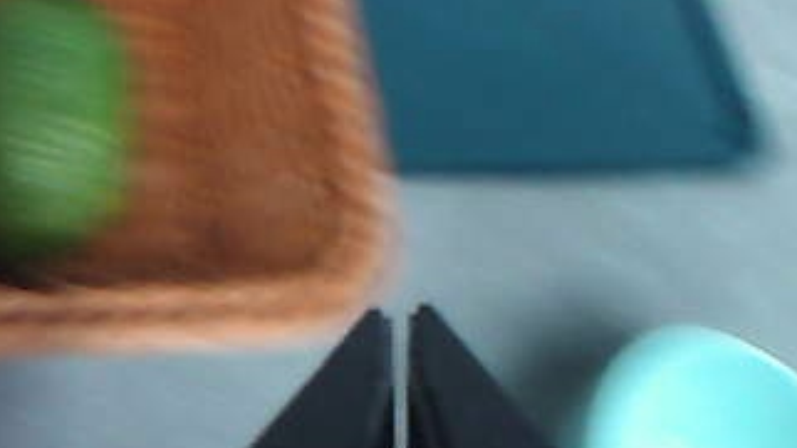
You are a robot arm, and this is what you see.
Cropping away the half of the image with the part of the wicker basket located at (258, 21), which half would be kept, left or right?
=> right
Nudging the avocado located at (28, 129) sideways with fingers on its right side in the camera's view: toward the gripper or away from the gripper?
=> away from the gripper
If you stood opposite the camera facing the lens, which side is the wicker basket located at (258, 21) on, right or left?
=> right
